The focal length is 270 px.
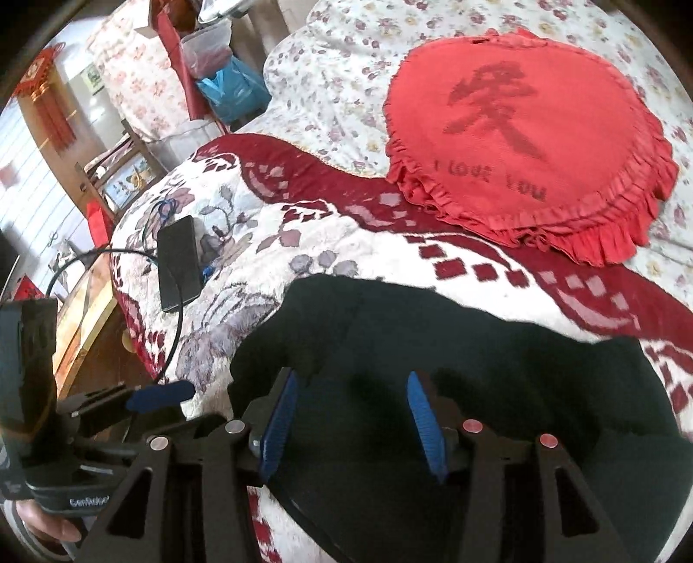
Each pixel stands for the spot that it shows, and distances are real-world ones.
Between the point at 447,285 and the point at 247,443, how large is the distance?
0.20 metres

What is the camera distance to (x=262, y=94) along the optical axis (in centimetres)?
71.0

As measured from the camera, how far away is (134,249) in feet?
1.23

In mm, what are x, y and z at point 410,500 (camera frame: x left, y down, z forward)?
(-33, 105, 114)

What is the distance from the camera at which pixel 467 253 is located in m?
0.23

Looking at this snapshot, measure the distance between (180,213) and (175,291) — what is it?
0.521 ft

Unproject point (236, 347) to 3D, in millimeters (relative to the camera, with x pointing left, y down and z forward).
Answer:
(108, 39, 242)

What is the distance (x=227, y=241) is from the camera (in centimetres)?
41.4

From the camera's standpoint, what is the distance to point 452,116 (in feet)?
0.76

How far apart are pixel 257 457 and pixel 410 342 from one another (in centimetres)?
11.6

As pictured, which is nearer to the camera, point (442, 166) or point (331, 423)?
point (331, 423)

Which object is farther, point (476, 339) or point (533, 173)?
point (533, 173)

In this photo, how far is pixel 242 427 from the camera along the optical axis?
7.5 cm

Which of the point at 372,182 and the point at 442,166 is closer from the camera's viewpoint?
the point at 442,166

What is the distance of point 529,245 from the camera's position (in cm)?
22.7

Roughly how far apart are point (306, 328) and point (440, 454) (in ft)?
0.45

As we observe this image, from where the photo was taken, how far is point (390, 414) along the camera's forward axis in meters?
0.14
